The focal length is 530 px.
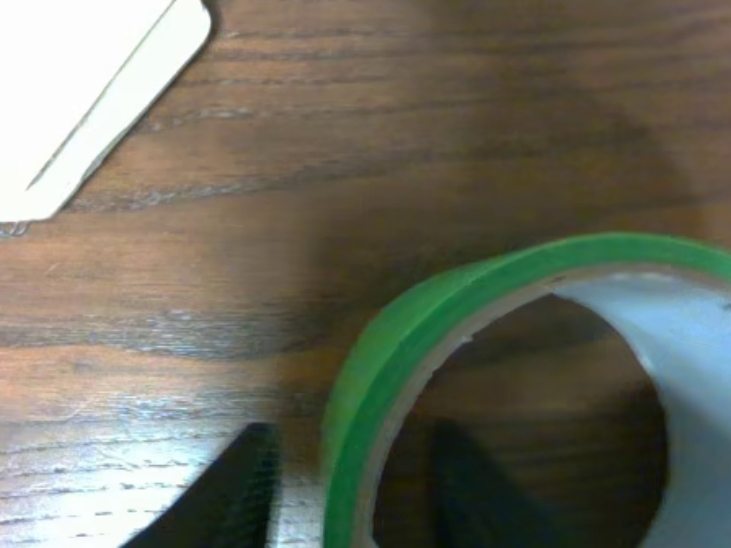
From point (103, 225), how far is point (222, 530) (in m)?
0.08

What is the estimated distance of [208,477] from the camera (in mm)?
74

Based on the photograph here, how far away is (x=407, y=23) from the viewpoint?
12.7 cm

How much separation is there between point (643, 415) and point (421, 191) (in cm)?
7.4

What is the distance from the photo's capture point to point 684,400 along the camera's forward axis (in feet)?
0.39

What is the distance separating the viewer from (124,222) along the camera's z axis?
120mm

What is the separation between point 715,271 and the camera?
0.08m

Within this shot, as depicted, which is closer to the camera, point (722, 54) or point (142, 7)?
point (142, 7)

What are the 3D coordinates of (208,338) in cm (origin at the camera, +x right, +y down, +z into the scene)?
(-3.6, 1.5, 12.0)

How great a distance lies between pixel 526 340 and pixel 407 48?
7.5cm

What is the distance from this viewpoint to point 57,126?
10.6 cm

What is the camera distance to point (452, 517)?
0.287ft

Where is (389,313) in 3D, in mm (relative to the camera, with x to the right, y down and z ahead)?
(5, 9, 117)

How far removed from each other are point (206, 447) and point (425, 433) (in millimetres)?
50

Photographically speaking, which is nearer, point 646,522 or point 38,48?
point 38,48

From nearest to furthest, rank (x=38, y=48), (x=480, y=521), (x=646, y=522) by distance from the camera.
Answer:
(x=480, y=521) → (x=38, y=48) → (x=646, y=522)

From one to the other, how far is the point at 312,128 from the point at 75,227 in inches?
2.33

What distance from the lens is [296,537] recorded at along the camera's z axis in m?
0.12

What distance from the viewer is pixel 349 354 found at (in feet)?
0.40

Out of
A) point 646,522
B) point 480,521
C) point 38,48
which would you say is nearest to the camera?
point 480,521

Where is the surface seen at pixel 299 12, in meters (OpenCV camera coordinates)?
(-0.016, -0.063, 0.126)

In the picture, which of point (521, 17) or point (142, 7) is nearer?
point (142, 7)

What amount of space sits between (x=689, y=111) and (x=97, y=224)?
14.5cm
